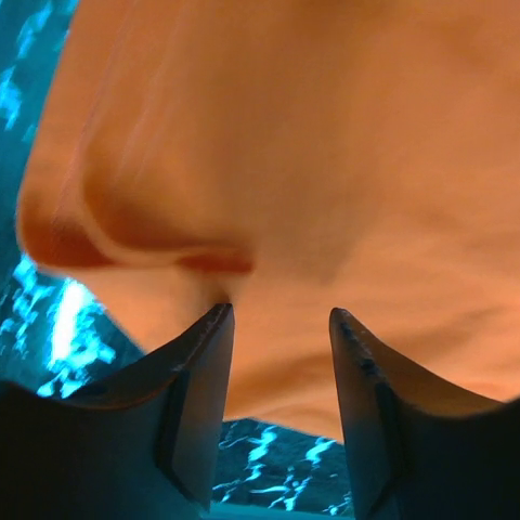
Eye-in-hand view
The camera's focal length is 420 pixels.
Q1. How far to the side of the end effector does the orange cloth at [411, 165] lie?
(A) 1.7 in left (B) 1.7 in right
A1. (B) 1.7 in right

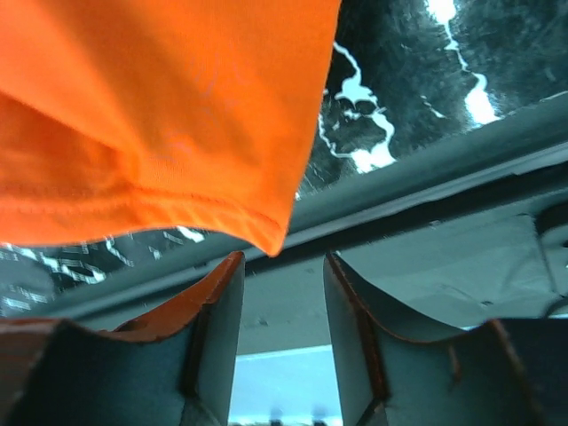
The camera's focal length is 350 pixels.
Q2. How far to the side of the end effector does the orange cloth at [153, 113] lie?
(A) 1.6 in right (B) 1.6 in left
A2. (B) 1.6 in left

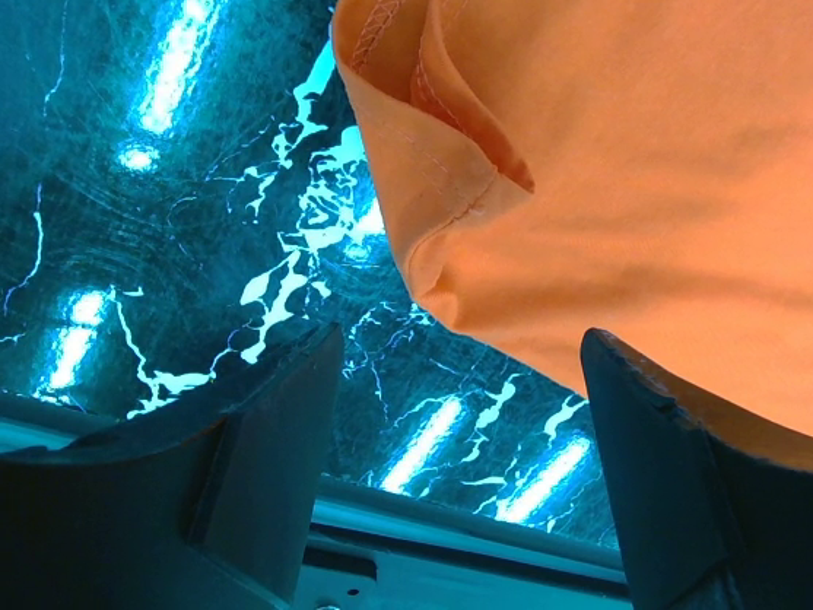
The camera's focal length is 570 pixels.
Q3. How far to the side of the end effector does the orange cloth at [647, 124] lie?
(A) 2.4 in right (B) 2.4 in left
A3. (A) 2.4 in right

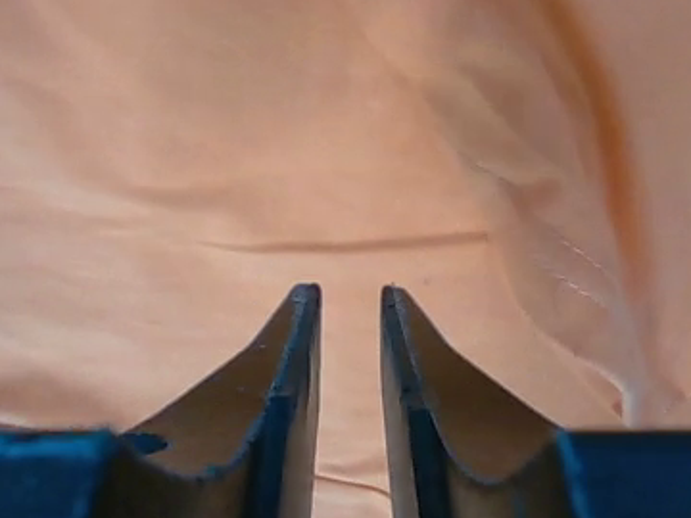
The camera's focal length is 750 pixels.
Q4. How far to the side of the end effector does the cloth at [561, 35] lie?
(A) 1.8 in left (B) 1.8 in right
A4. (B) 1.8 in right

